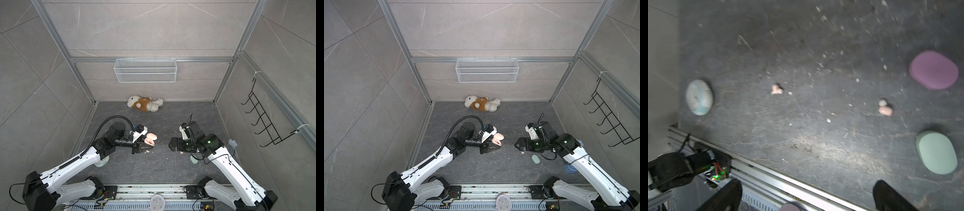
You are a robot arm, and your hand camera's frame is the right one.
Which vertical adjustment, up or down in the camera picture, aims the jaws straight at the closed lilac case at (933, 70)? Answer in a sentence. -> Shift up.
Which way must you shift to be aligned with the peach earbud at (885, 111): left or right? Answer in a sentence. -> I'd say right.
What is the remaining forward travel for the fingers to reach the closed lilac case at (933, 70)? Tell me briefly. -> Roughly 139 mm.
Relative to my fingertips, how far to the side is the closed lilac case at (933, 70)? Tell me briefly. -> Looks like 187 mm to the right.
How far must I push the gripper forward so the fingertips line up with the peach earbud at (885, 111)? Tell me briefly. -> 151 mm in the pointing direction.
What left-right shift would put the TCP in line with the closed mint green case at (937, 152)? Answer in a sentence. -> That's 196 mm to the right.
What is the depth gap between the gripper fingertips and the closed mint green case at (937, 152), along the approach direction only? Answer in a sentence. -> The closed mint green case at (937, 152) is 91 mm ahead.
